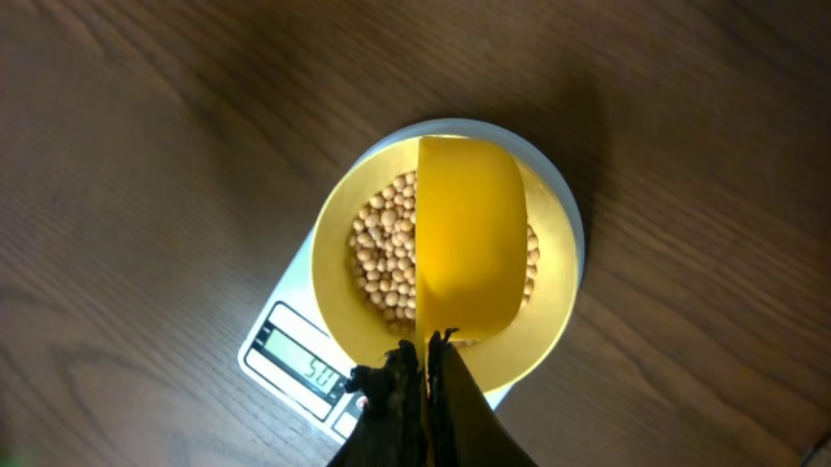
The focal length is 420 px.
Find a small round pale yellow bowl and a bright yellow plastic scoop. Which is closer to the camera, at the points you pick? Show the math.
Small round pale yellow bowl: pixel (507, 356), depth ≈ 19.9 cm
Bright yellow plastic scoop: pixel (471, 239), depth ≈ 11.3 cm
Comparison: 11.3 < 19.9
Answer: bright yellow plastic scoop
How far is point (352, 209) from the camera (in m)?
0.212
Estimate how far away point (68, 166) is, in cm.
30.4
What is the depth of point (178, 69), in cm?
28.7
